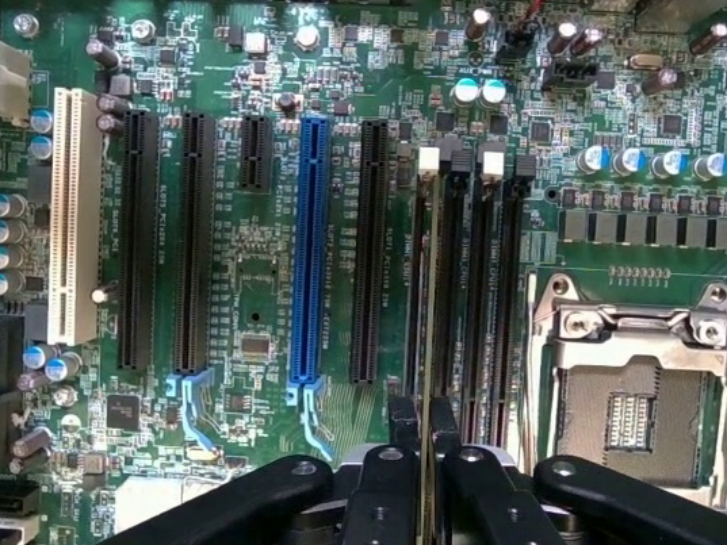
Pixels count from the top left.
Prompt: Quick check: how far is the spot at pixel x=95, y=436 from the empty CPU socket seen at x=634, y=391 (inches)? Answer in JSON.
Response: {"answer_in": 7.7}

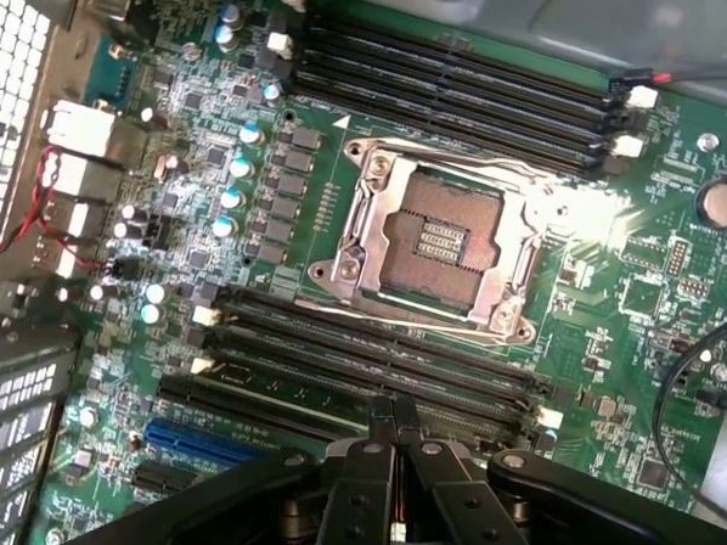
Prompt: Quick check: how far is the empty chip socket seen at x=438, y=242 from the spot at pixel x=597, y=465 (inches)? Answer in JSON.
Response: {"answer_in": 4.8}

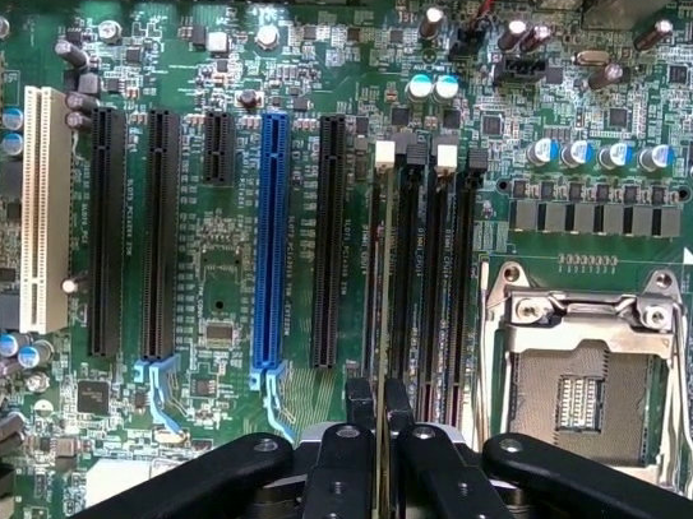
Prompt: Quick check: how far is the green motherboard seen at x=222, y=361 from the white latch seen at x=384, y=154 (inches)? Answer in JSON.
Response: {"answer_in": 3.8}

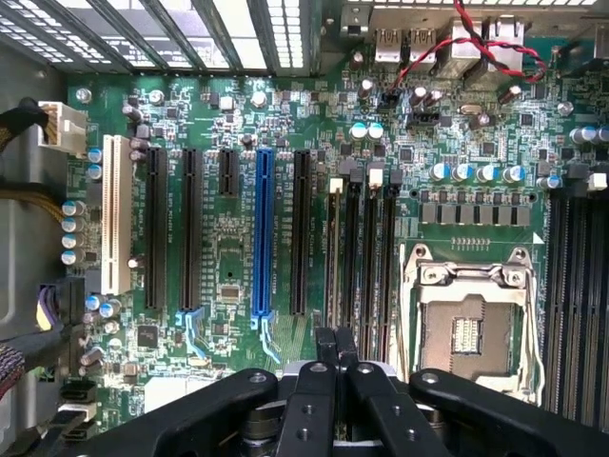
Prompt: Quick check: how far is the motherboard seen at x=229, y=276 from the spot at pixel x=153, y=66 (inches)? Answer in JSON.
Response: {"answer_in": 4.8}

